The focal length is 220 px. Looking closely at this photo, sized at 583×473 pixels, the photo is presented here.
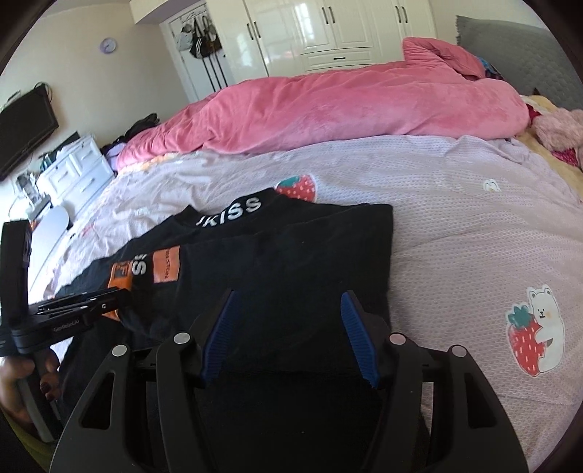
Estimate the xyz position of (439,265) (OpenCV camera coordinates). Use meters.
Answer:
(0.136, 0.024, 0.168)

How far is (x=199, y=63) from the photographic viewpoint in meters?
2.26

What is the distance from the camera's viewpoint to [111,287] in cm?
18.8

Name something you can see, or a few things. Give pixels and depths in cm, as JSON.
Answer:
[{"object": "bed", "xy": [456, 226], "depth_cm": 18.8}, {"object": "black T-shirt", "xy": [292, 262], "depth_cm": 20.5}]

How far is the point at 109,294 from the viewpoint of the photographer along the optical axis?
0.533ft

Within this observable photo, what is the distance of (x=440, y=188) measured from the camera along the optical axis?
223mm

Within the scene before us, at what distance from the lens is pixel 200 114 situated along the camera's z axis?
1.742 feet

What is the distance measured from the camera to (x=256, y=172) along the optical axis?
35.3 centimetres

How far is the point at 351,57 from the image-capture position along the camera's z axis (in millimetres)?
1717

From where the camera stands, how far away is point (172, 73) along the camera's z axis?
2209mm

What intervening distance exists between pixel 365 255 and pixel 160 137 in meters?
0.80

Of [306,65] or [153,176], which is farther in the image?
[306,65]

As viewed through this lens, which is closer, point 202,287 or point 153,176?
point 202,287

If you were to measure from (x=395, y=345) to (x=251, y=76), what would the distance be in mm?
2735

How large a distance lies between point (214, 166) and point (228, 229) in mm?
219

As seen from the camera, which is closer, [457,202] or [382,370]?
[382,370]

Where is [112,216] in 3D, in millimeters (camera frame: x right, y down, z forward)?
(-424, -55, 410)
